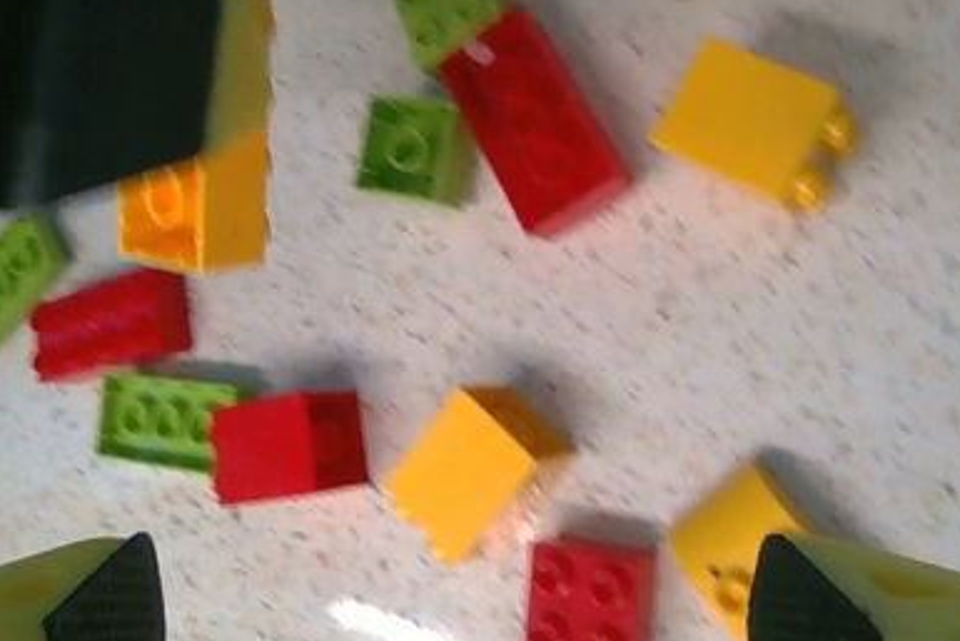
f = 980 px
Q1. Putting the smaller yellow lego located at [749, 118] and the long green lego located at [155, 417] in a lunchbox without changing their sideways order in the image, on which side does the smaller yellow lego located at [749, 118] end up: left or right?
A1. right

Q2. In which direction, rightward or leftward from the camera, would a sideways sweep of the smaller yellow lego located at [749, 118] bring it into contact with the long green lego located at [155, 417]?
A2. leftward

